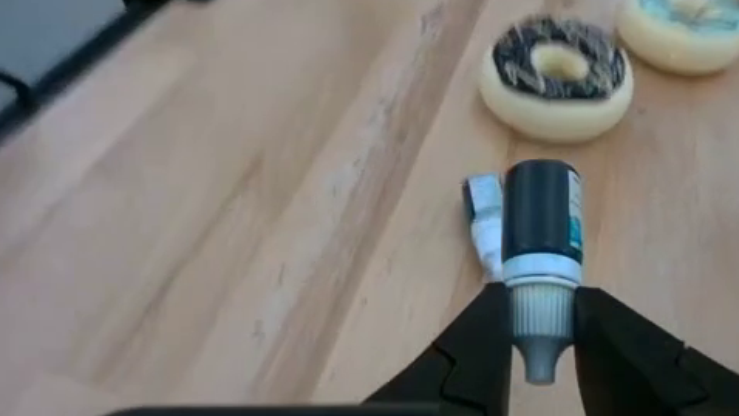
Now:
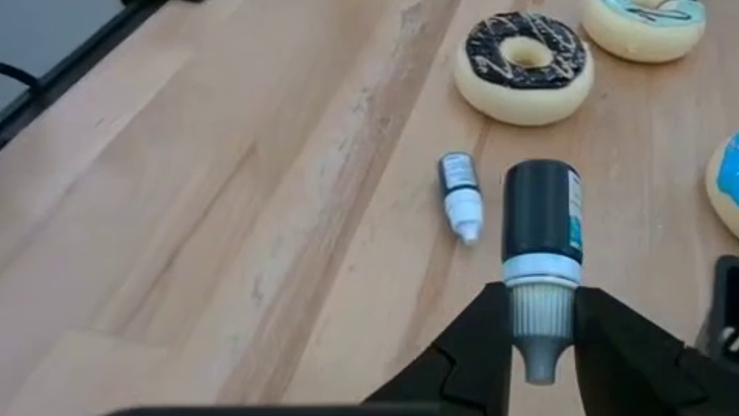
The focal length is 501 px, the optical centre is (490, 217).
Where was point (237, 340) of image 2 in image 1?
[234, 388]
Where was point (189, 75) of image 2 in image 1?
[191, 81]
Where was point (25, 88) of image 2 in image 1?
[13, 96]
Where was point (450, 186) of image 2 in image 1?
[477, 210]
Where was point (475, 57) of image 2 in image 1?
[504, 67]
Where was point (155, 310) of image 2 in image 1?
[142, 350]
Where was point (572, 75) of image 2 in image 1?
[611, 87]
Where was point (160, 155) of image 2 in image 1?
[155, 170]
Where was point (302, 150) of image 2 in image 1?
[312, 167]
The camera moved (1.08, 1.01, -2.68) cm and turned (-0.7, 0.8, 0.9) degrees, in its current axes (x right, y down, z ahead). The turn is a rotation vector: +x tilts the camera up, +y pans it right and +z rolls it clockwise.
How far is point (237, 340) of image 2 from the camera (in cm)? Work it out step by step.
Match in image 1: (234, 388)
Lens distortion: small
Without the rotation = (234, 388) rotated by (0.7, -0.8, -0.9) degrees = (229, 386)
Shift in y = 386 − 340 = 46 px
Pixels from centre = 386 − 217 = 169 px
Depth = (focal length × move down − pixels from centre × move ahead) / shift = (501 × 1.01 − 169 × (-2.68)) / 46 = (506.01 − (-452.92)) / 46 = 958.93 / 46 = 20.8 cm
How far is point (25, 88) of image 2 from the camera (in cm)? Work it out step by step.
Match in image 1: (13, 96)
Lens distortion: small
Without the rotation = (13, 96) rotated by (0.7, -0.8, -0.9) degrees = (-4, 96)
Shift in x = -4 − 25 = -29 px
Pixels from centre = -4 − 490 = -494 px
Depth = (focal length × move right − pixels from centre × move ahead) / shift = (501 × 1.08 − (-494) × (-2.68)) / (-29) = (541.08 − 1323.92) / (-29) = -782.84 / (-29) = 27.0 cm
